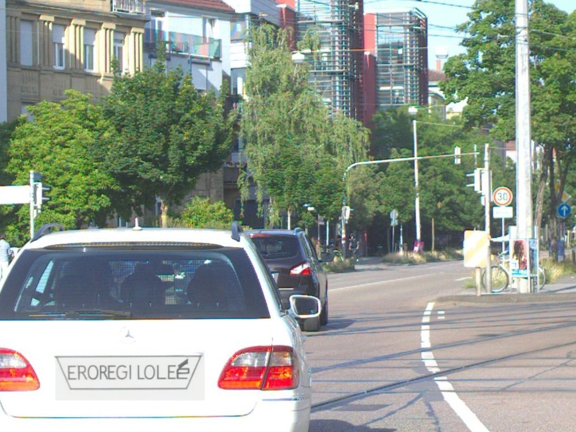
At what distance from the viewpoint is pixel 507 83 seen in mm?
70258

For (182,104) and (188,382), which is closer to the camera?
(188,382)

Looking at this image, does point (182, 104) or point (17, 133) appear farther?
point (17, 133)

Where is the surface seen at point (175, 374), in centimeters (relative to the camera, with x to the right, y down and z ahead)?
(-52, 73, 921)

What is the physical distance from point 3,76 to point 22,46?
5.24m

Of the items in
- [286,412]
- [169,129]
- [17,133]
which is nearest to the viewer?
[286,412]

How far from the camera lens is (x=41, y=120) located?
252 ft

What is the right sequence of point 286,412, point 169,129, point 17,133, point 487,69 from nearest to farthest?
point 286,412, point 169,129, point 487,69, point 17,133

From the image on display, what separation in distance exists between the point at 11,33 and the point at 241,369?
69.9m

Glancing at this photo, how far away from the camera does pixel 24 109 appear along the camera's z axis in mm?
79029

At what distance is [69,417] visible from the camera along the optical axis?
912cm

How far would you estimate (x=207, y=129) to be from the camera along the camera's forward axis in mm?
65130

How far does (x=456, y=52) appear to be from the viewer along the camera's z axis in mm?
72828

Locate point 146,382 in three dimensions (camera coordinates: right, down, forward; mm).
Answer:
(-664, 774, 9309)

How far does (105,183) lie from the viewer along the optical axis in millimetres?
70976

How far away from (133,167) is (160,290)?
2240 inches

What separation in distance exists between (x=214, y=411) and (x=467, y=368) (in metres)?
12.8

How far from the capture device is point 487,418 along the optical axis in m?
15.4

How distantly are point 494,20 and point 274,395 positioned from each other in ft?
204

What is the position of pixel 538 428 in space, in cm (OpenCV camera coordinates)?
(184, 155, 1471)

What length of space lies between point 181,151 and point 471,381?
4579cm

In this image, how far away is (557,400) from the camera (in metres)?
17.2
